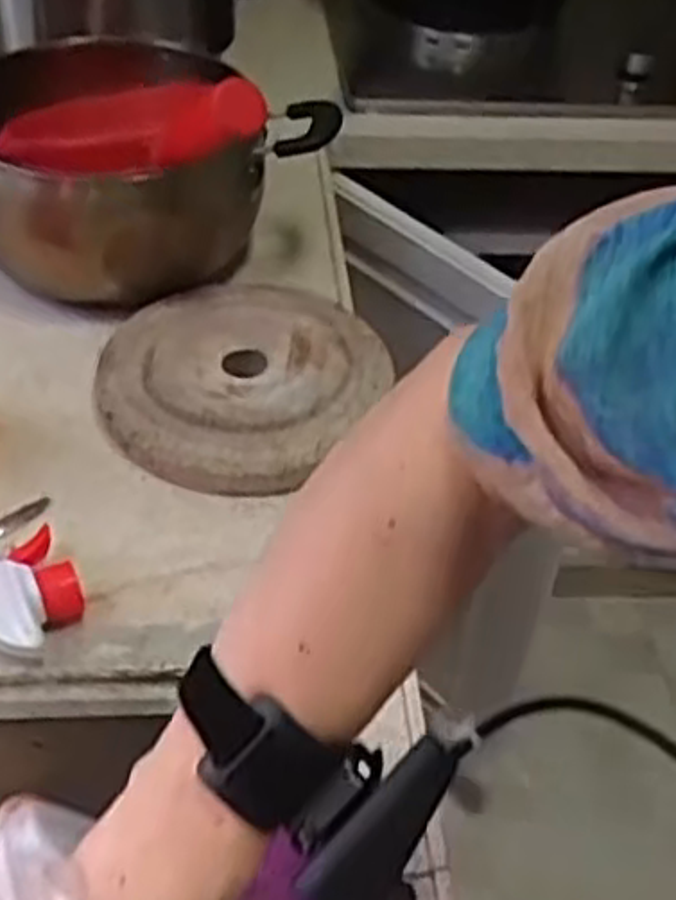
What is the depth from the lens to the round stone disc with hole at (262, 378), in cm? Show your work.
Edge pixels: (92, 379), (395, 378)
True size across the line of sight ≈ 22.1 cm
Size in the image = √((395 − 92)² + (379 − 378)²) = 303 px
Focal length ≈ 1150 px
Distance from the camera = focal length × true size / size in the image = 1150 × 22.1 / 303 = 83.9 cm
